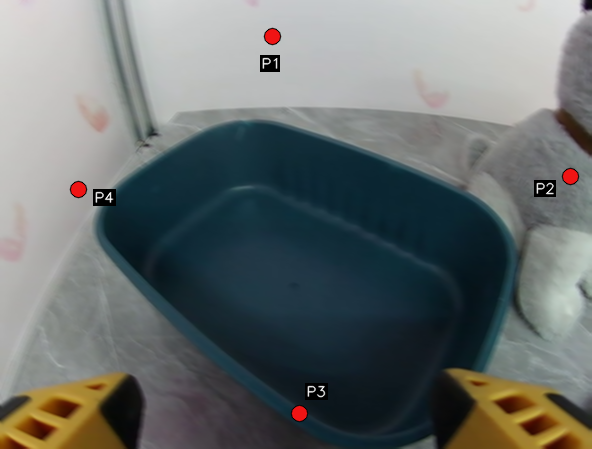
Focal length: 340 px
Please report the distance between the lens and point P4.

approx. 13.6 in

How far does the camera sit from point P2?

approx. 5.6 in

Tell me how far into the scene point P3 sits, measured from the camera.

approx. 4.3 in

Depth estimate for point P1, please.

approx. 14.8 in

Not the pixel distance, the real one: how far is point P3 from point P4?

approx. 14.6 in

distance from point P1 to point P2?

approx. 14.3 in

